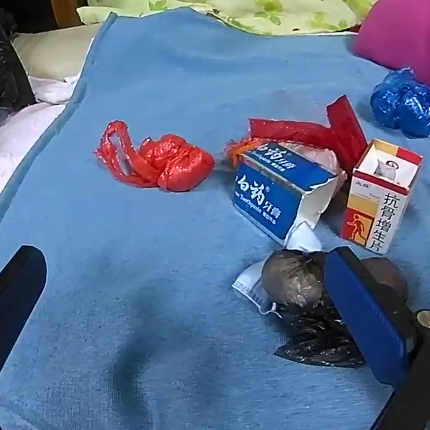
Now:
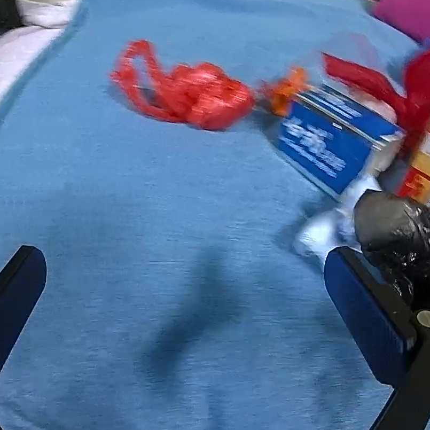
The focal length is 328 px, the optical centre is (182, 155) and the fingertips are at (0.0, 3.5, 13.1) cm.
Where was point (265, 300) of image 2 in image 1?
[204, 330]
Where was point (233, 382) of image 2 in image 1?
[175, 393]
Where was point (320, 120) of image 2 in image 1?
[259, 176]
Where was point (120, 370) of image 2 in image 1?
[90, 380]
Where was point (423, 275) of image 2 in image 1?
[323, 317]
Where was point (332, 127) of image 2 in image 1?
[268, 181]
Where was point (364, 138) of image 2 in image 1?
[293, 189]
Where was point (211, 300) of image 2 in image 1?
[161, 328]
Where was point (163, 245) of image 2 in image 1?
[127, 287]
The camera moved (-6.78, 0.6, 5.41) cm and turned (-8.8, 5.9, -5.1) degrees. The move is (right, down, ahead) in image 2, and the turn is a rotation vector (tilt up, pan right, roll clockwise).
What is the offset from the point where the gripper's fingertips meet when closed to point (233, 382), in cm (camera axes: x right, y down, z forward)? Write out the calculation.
Match in image 1: (175, 393)
Lens distortion: too large to triangulate
Depth by eye ≈ 14.9 cm
Right of the camera ≈ 2.8 cm
Down from the camera ≈ 12.6 cm
From the fingertips = (right, down, depth) − fingertips = (2.8, 12.6, 14.9) − (0.0, 3.5, 13.1) = (2.8, 9.1, 1.8) cm
Between the fingers? no
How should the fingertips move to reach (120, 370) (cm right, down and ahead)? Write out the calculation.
Match in image 1: (90, 380)
Lens distortion: too large to triangulate
Depth by eye ≈ 15.7 cm
Right of the camera ≈ -3.5 cm
Down from the camera ≈ 12.4 cm
From the fingertips = (right, down, depth) − fingertips = (-3.5, 12.4, 15.7) − (0.0, 3.5, 13.1) = (-3.5, 8.9, 2.6) cm
Between the fingers? no
